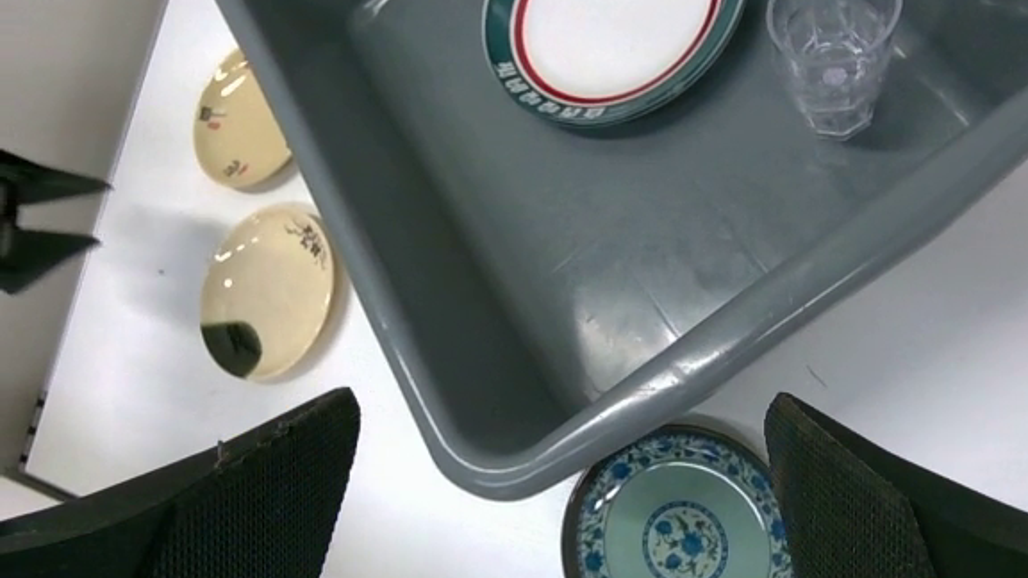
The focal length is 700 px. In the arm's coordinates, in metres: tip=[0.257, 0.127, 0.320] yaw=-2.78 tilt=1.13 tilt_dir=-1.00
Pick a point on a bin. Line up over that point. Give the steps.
Bin: at (536, 248)
Going straight down, the gripper lands at: (783, 448)
Error right in the image ≈ -0.166 m
Error up in the image ≈ 0.143 m
Image right, in the arm's axes = (cos(yaw), sin(yaw)) = (cos(-2.78), sin(-2.78)) = (-0.935, -0.354)
Image up, in the arm's axes = (-sin(yaw), cos(yaw)) = (0.354, -0.935)
Move = error right × image right + error up × image up = -0.166 × (-0.935, -0.354) + 0.143 × (0.354, -0.935) = (0.206, -0.075) m
Goal = tip + move = (0.257, 0.127) + (0.206, -0.075) = (0.463, 0.052) m
Distance to move = √(0.206² + (-0.075)²) = 0.219 m
Lined up to begin with (within 0.02 m)? 0.219 ≥ 0.02, so no
